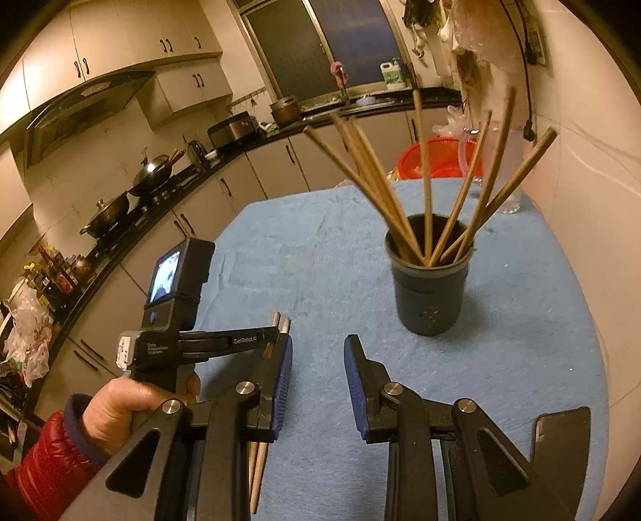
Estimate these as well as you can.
Between point (311,385) and point (377,193), the one more in the foreground is point (377,193).
Between point (436,237) and point (441,397), the one more in the foreground is point (441,397).
Between point (169,259) and point (201,169), the one more in the foreground is point (169,259).
In camera coordinates, point (447,341) has a depth of 22.0 centimetres.
The direct distance between point (441,397) and point (169,259) works out to 28.0 centimetres.
